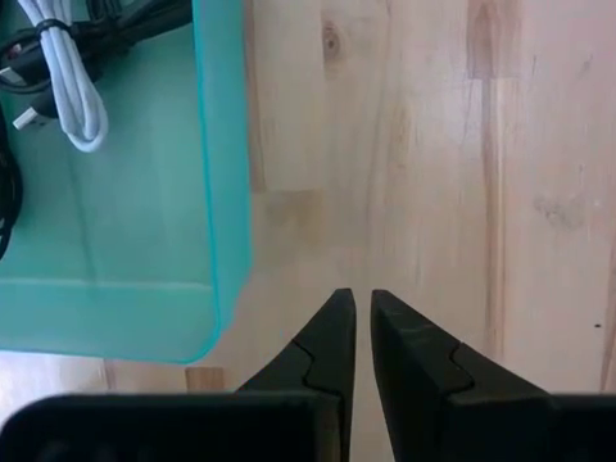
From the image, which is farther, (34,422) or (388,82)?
(388,82)

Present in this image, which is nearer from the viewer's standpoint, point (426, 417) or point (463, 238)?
point (426, 417)

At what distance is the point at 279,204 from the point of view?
0.219 m

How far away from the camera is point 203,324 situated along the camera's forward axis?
0.744 feet

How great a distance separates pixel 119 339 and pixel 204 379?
53 millimetres

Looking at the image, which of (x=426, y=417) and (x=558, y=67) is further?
(x=558, y=67)

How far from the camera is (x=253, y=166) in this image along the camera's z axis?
0.217 m

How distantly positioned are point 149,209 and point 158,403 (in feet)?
0.696

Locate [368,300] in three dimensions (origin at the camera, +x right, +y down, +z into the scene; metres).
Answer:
(0.033, 0.038, 0.224)

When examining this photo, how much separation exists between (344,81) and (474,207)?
0.089 meters

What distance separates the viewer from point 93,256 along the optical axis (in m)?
0.243

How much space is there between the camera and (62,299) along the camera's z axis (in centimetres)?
24.6

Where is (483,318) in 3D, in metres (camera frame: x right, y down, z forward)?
(0.093, 0.047, 0.216)

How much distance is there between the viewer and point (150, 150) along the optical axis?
225mm

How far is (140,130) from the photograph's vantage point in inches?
8.83

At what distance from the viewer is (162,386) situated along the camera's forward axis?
251 millimetres

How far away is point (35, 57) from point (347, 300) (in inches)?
7.88
